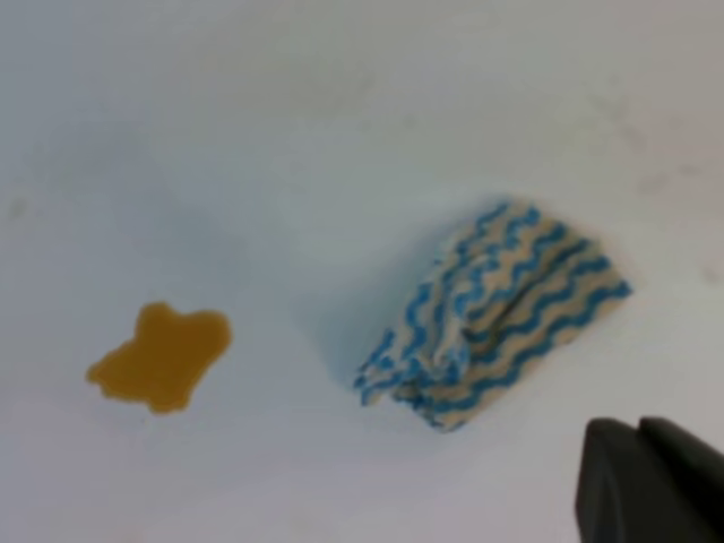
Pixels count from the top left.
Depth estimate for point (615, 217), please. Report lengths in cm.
34.4cm

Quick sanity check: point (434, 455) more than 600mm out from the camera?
No

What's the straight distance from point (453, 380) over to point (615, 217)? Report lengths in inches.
4.5in

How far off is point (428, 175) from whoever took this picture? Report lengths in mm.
378mm

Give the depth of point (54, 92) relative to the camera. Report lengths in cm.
46.0cm

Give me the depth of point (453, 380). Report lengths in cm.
33.3cm

